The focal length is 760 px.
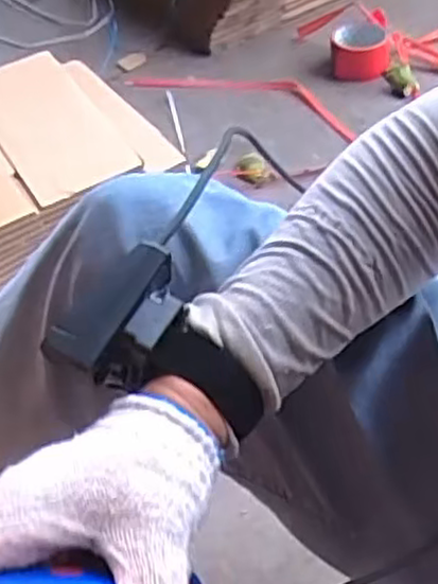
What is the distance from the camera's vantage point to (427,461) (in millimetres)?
424

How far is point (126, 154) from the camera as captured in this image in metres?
0.867

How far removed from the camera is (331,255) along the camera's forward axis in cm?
35.8

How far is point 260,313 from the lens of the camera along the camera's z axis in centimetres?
34.8

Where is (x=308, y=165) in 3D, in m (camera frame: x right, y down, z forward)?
(0.119, -0.166, 1.001)

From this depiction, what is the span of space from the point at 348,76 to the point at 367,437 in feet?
2.624

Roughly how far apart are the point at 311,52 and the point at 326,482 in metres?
0.846

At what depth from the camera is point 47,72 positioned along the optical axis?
91.3 cm

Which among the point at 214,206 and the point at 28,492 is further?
the point at 214,206

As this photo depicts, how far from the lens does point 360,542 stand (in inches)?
17.39

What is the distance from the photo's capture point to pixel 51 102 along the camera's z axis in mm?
887

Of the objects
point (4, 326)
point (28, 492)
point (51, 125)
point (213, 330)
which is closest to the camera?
point (28, 492)

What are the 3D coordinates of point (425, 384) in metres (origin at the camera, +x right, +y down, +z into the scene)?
(0.118, 0.053, 0.426)

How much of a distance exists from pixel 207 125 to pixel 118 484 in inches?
32.63

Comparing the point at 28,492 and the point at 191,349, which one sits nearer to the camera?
the point at 28,492

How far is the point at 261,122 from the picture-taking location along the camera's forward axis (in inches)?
40.74

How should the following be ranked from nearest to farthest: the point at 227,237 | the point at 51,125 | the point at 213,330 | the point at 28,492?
the point at 28,492 → the point at 213,330 → the point at 227,237 → the point at 51,125

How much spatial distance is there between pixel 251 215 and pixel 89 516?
21.9 cm

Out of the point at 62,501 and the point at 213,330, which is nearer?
the point at 62,501

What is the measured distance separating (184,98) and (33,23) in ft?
1.118

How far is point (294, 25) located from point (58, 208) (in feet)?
1.972

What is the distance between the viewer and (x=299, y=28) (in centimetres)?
117.8

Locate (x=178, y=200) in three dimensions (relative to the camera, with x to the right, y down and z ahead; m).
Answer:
(-0.023, -0.053, 0.445)
